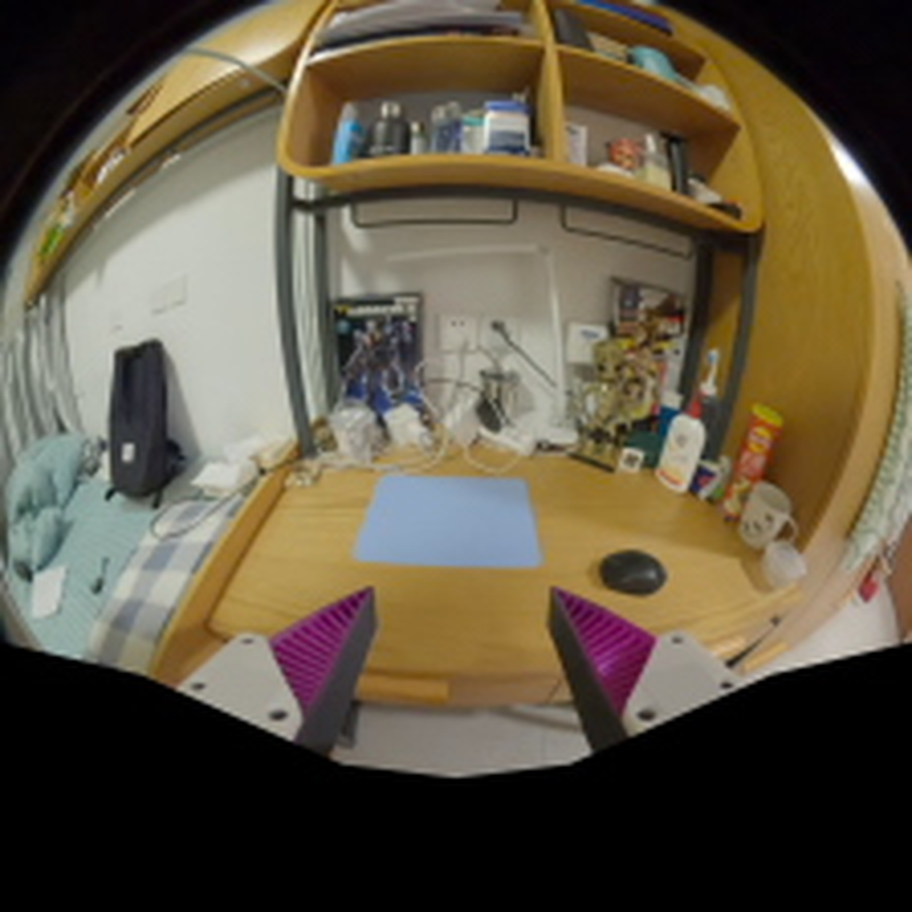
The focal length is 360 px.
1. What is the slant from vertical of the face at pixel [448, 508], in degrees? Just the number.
90
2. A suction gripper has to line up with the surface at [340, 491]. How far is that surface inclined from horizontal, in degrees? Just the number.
0
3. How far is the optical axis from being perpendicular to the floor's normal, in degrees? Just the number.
31
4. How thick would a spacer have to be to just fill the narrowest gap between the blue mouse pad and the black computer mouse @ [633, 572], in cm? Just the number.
8.7
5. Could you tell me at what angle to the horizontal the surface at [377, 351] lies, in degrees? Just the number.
90
